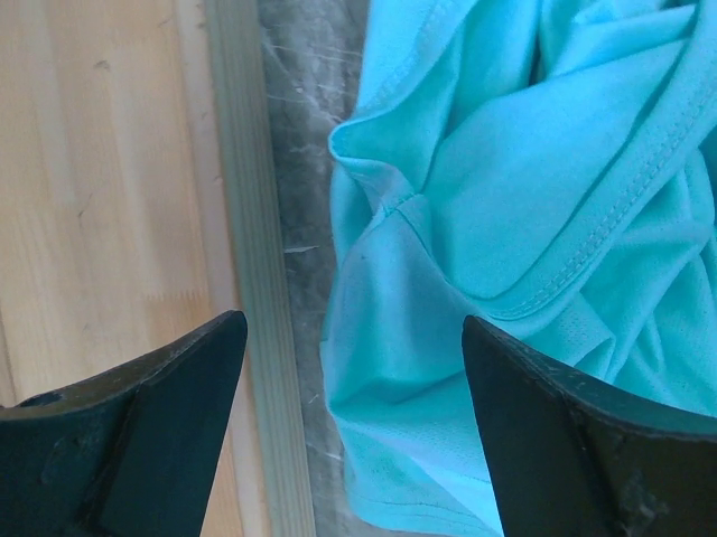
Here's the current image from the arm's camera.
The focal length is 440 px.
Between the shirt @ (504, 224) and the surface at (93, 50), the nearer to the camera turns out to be the shirt @ (504, 224).
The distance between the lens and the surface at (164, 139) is 0.251 meters.
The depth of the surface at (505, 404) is 0.111 meters.
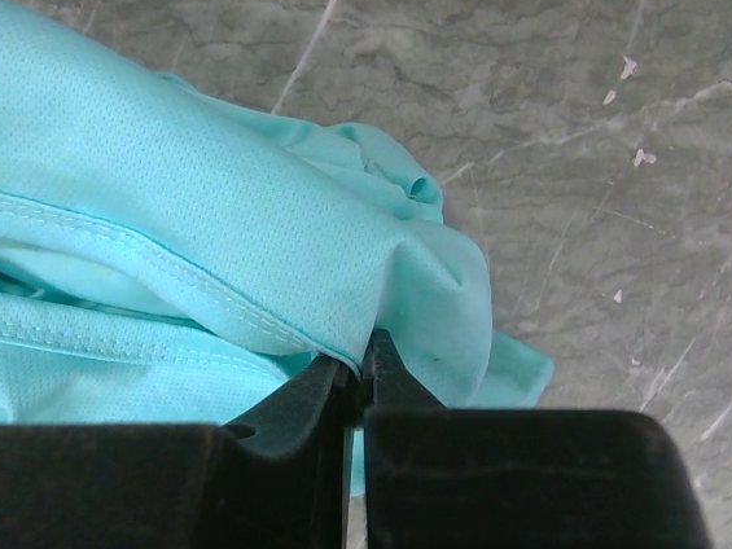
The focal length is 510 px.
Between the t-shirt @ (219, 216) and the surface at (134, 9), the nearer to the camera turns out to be the t-shirt @ (219, 216).
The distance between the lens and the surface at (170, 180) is 0.130 meters.
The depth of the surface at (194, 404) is 0.156 meters.
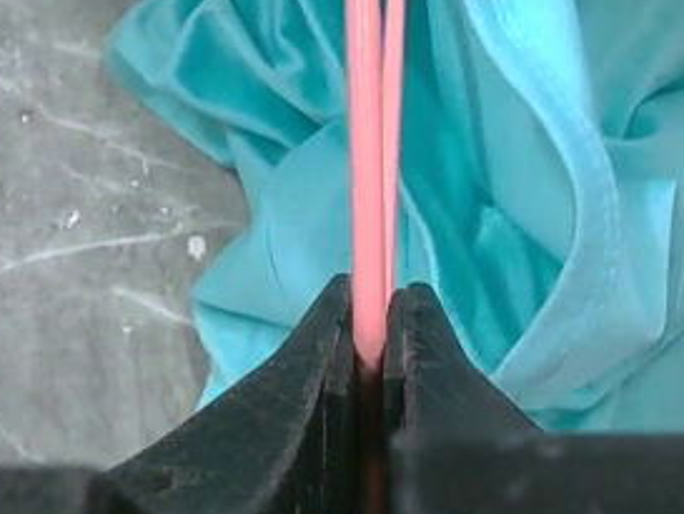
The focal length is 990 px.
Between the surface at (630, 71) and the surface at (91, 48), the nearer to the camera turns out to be the surface at (630, 71).
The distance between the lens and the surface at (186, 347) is 0.357 meters.
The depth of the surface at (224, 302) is 0.320 meters.
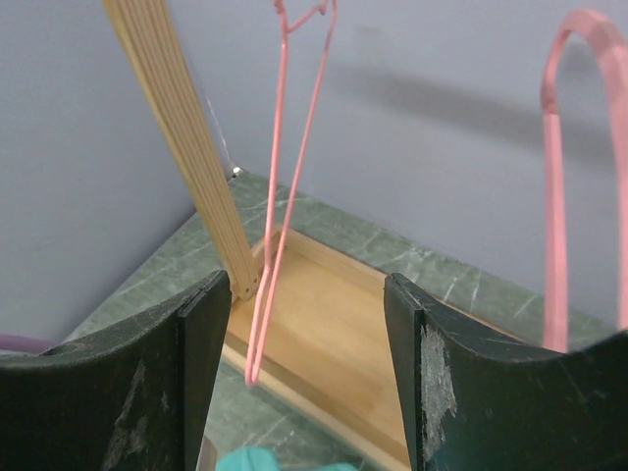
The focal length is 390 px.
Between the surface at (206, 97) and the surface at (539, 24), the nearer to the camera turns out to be the surface at (539, 24).
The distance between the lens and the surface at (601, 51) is 0.237 meters.
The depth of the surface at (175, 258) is 0.729 meters.
